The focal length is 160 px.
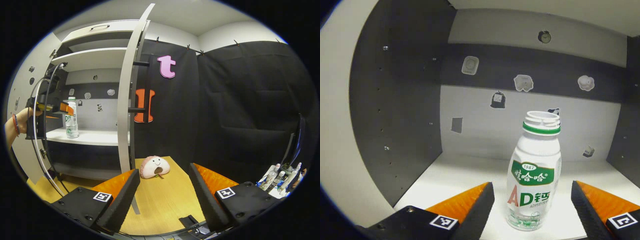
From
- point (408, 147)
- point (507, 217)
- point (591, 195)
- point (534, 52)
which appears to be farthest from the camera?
point (534, 52)

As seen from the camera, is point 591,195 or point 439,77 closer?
point 591,195

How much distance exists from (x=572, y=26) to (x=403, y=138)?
456mm

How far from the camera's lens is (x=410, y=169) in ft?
0.891

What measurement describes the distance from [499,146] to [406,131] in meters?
0.228

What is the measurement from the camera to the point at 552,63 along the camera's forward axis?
1.019 ft

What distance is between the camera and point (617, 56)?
0.260m

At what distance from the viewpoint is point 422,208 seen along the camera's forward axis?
223 millimetres

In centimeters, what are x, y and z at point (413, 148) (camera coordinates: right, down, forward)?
(-13.5, 6.2, 28.8)

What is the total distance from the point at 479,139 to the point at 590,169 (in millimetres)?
308

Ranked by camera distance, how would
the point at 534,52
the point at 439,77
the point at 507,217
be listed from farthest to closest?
the point at 439,77 → the point at 534,52 → the point at 507,217

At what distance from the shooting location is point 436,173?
337 millimetres

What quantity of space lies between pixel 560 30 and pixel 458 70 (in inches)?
10.58

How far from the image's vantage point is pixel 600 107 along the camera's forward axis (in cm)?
31.0

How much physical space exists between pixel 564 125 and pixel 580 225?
0.268m

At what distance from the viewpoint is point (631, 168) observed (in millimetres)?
228

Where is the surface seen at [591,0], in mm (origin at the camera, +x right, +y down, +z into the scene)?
(176, -256, 154)

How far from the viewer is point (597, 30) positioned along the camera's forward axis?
0.841ft

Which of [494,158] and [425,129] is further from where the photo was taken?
[494,158]

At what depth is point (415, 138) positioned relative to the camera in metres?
0.296

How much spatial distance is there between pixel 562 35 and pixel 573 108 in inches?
8.24

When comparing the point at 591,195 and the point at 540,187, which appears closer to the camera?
the point at 591,195

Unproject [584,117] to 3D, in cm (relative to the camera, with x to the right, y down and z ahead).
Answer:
(25.5, -0.4, 32.6)
